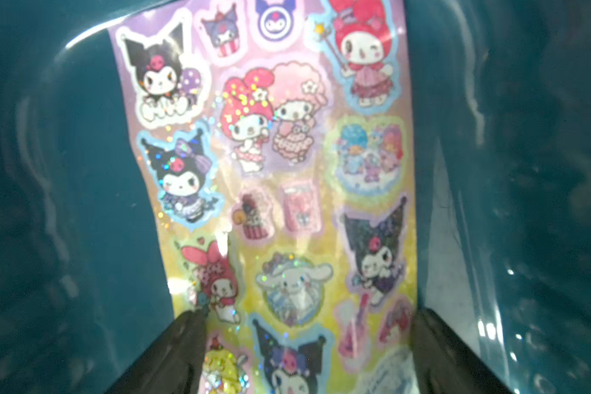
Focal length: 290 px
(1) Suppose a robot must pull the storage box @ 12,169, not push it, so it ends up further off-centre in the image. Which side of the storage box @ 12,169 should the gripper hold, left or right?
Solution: Left
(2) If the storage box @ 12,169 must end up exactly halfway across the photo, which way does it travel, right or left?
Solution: Right
